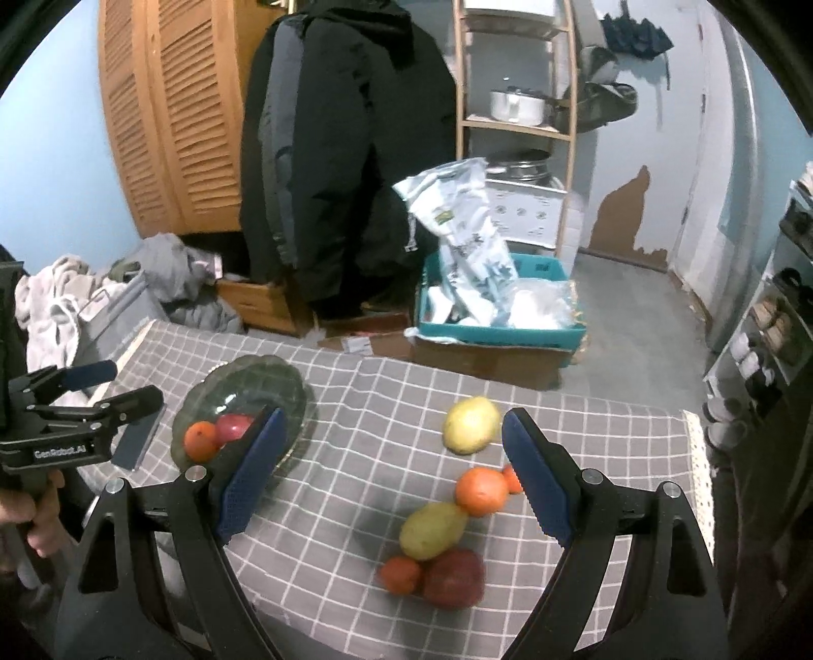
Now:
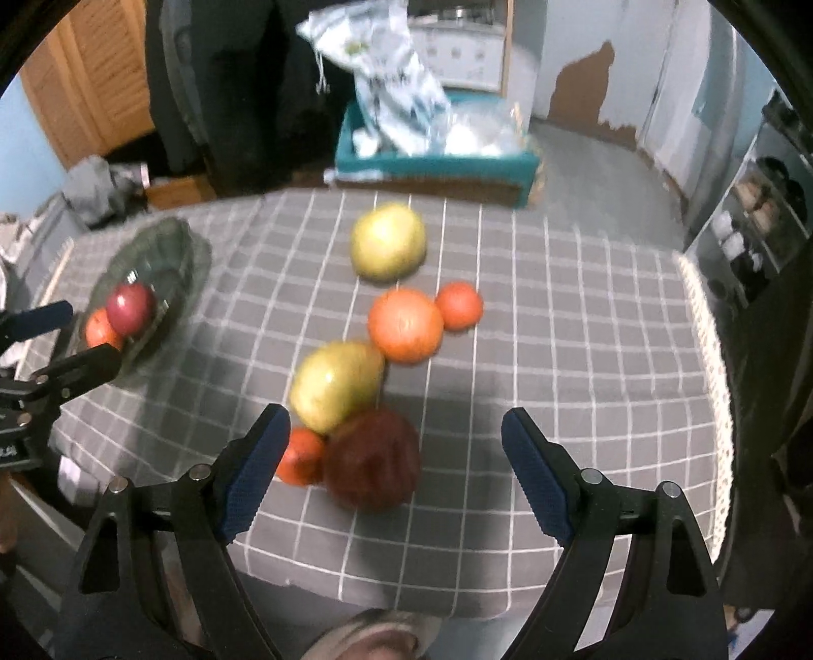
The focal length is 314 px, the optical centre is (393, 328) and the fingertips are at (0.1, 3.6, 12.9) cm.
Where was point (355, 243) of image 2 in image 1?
[450, 427]
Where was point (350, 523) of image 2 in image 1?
[431, 618]
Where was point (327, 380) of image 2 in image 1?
[431, 530]
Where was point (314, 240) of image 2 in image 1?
[410, 410]
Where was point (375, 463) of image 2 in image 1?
[453, 581]
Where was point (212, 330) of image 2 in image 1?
[327, 476]
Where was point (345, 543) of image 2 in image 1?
[427, 631]
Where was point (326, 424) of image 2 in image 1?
[426, 558]
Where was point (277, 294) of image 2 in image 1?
[381, 454]
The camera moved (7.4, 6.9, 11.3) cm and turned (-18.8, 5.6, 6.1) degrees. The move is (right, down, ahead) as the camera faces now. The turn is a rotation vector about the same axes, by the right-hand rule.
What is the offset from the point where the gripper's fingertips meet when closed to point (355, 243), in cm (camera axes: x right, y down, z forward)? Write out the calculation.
Same point in image 1: (450, 427)
Lens distortion: too large to triangulate
Depth by eye ≈ 28.3 cm
Right of the camera ≈ -3.5 cm
Down from the camera ≈ -7.9 cm
Offset = (right, down, depth) - fingertips = (-3.5, -7.9, 28.3) - (0.1, 3.6, 12.9) = (-3.6, -11.5, 15.4) cm
Between the fingers? no
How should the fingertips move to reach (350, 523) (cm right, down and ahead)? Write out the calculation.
Same point in image 1: (431, 618)
Lens distortion: too large to triangulate
Depth by eye ≈ 20.0 cm
Right of the camera ≈ -3.2 cm
Down from the camera ≈ 14.6 cm
Offset = (right, down, depth) - fingertips = (-3.2, 14.6, 20.0) - (0.1, 3.6, 12.9) = (-3.3, 11.0, 7.1) cm
Between the fingers? no
